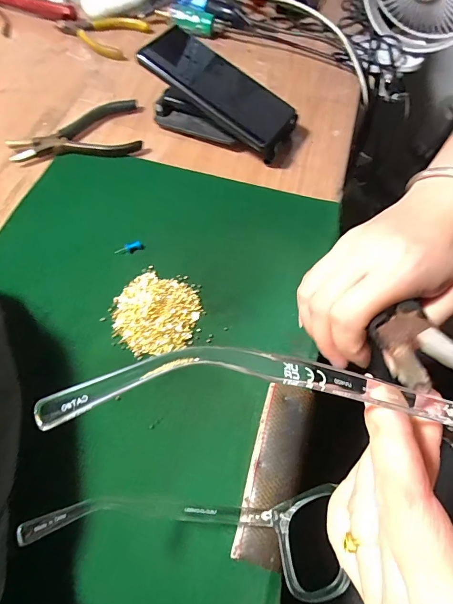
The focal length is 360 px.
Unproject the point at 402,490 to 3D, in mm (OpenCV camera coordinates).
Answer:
(53, 57, 109)

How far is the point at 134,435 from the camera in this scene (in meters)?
0.262

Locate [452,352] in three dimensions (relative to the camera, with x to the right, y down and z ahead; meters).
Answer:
(0.087, 0.020, 0.139)

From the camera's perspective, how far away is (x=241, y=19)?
19.28 inches

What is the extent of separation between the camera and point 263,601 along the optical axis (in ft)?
0.734

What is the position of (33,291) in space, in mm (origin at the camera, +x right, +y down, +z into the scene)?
(-173, -9, 324)

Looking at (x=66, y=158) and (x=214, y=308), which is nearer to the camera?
(x=214, y=308)

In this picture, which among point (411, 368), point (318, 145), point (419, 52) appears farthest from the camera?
point (419, 52)

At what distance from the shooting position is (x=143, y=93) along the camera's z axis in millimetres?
432

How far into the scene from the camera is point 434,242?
0.569 feet

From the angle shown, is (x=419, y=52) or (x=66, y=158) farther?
(x=419, y=52)

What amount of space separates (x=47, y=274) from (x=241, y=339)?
7.51 inches

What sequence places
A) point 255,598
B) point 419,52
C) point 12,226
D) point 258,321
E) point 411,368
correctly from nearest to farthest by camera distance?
1. point 411,368
2. point 255,598
3. point 258,321
4. point 12,226
5. point 419,52

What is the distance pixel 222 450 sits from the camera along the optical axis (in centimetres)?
26.4

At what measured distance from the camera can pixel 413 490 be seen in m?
0.108

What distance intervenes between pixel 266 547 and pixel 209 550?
0.037 meters

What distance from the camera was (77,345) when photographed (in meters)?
0.298

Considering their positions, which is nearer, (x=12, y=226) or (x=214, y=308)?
(x=214, y=308)

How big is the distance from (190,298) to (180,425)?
0.105 meters

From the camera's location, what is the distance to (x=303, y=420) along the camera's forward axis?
0.876ft

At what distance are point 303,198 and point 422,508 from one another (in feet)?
1.026

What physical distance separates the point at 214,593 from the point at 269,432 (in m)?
0.104

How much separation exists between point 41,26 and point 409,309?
2.066ft
